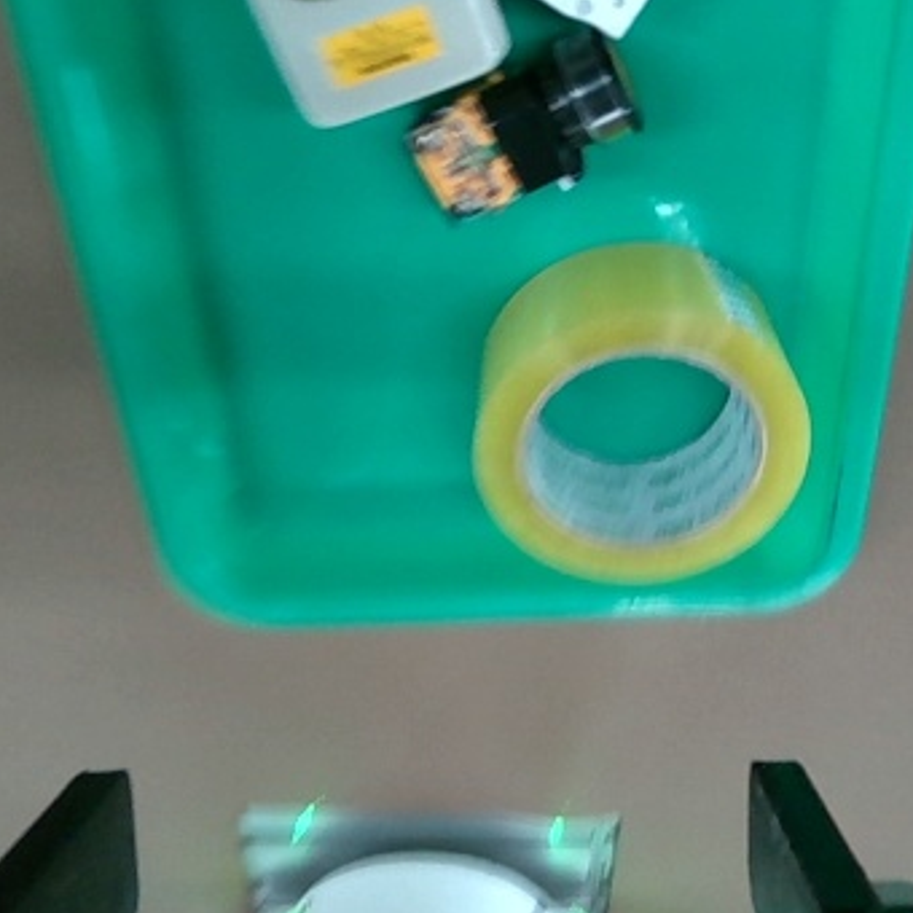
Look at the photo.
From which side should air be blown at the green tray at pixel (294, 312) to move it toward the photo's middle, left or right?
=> left
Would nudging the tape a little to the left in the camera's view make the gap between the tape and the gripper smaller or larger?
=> smaller
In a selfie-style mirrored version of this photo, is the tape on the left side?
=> yes
